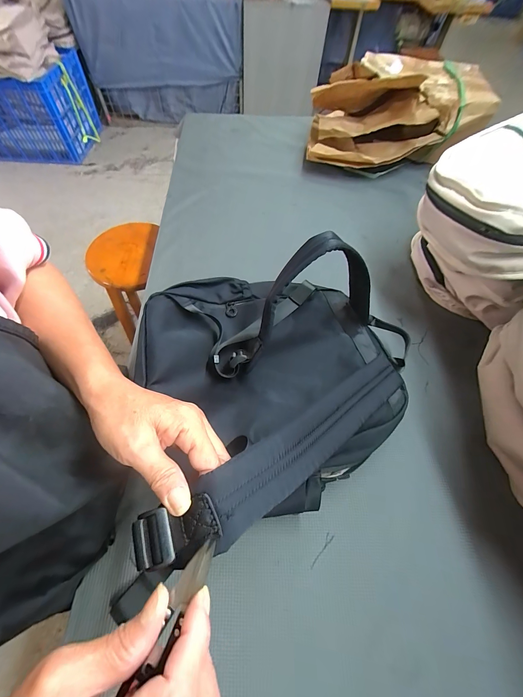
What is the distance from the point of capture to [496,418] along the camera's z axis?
1.284 ft

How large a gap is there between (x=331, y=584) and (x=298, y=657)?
7.4cm

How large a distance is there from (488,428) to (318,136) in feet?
2.799

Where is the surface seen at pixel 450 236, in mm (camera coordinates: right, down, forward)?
(279, -168, 418)

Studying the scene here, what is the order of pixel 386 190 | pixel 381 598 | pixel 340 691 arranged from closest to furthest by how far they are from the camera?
pixel 340 691 < pixel 381 598 < pixel 386 190

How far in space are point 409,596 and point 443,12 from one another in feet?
9.373

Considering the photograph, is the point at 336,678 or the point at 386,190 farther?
the point at 386,190

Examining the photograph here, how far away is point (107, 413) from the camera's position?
7.09 inches

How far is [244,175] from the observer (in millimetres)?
758

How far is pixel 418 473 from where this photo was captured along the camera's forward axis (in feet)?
1.318

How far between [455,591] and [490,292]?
0.416 metres

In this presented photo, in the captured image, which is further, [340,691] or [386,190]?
[386,190]

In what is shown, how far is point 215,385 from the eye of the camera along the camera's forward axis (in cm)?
37.3

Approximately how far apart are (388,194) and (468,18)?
2117 mm

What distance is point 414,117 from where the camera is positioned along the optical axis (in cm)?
68.6

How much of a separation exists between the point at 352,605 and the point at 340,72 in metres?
1.051

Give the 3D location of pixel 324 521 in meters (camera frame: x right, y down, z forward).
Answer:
(0.080, 0.222, 0.364)

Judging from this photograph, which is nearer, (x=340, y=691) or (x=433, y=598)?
(x=340, y=691)

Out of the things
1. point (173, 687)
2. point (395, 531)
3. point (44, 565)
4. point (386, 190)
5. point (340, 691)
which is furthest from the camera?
point (386, 190)

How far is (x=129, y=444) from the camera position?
169 mm

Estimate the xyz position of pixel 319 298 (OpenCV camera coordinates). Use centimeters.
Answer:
(9.8, -8.7, 48.2)

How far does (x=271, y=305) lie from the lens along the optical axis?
33.7 centimetres

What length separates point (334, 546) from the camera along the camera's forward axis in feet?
1.160
